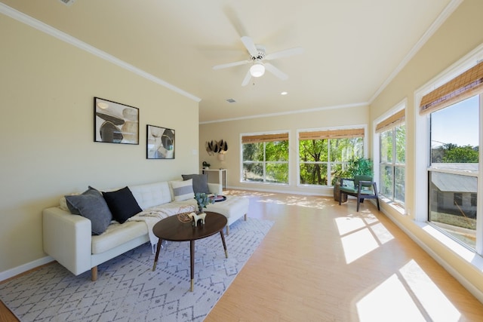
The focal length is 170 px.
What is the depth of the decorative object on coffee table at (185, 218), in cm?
207.0
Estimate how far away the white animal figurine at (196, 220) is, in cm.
191.9
